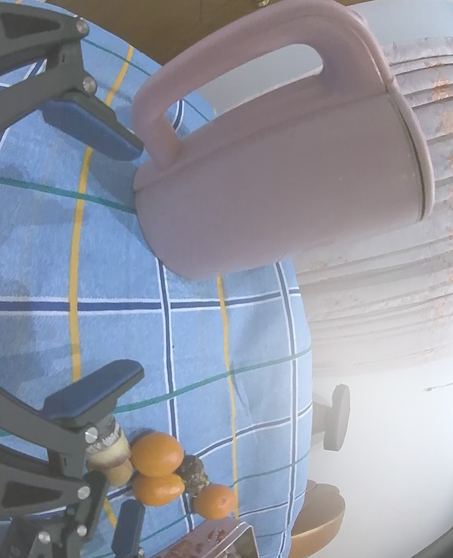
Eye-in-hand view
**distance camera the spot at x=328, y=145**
approx. 105 mm

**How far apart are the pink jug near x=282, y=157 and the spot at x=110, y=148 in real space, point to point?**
approx. 90 mm

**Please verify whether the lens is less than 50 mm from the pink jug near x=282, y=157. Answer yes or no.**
no

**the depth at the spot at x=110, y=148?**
approx. 86 mm

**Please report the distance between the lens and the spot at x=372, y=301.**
approx. 1175 mm

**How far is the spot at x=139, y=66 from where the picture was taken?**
approx. 158 mm

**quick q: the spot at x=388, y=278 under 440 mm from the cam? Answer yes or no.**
no

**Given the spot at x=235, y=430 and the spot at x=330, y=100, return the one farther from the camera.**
the spot at x=235, y=430

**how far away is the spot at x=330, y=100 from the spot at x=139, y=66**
approx. 197 mm

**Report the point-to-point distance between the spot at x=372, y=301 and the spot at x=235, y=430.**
approx. 1249 mm

